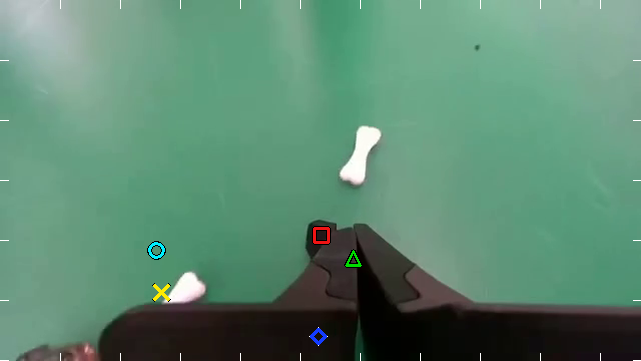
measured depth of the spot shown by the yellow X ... 99 mm.
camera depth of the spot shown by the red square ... 109 mm.
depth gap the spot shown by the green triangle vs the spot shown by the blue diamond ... 43 mm.
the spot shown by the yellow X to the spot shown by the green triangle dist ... 63 mm.
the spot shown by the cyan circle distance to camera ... 106 mm.
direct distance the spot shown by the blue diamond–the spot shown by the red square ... 75 mm.
